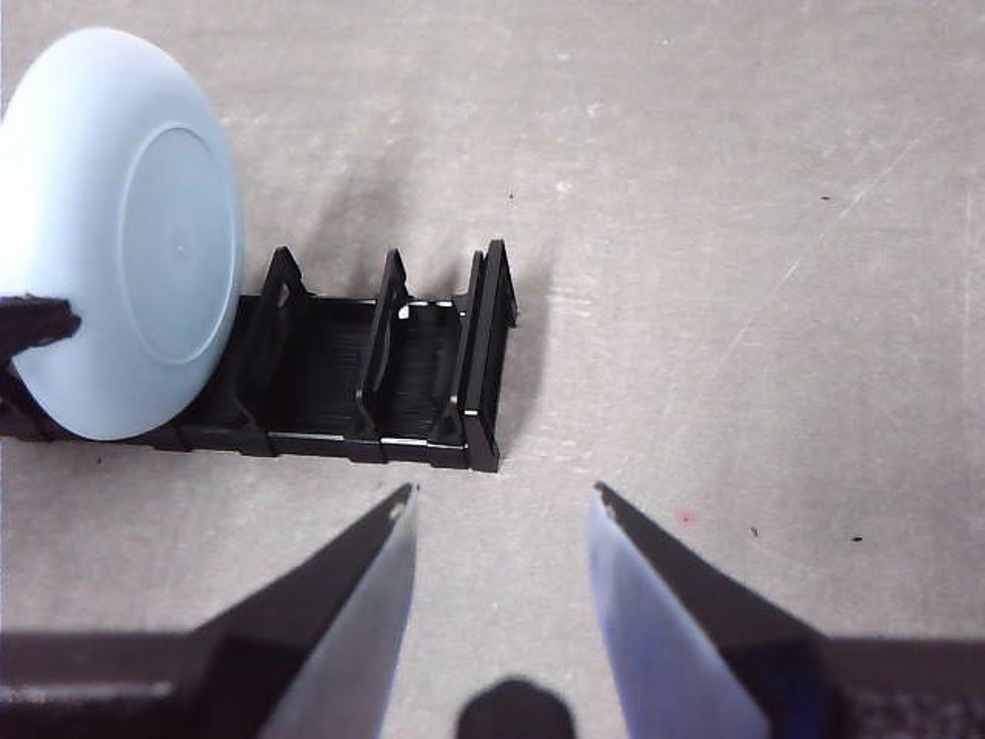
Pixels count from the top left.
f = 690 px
[request] After a 40 centimetres push forward along its pointing axis, is the end effector still shy of the blue plate at pixel column 131, row 314?
[reply] Nope.
[request] In which lateral direction, left or right, does the blue plate at pixel column 131, row 314 sit relative to the gripper?
[reply] Left, I think.
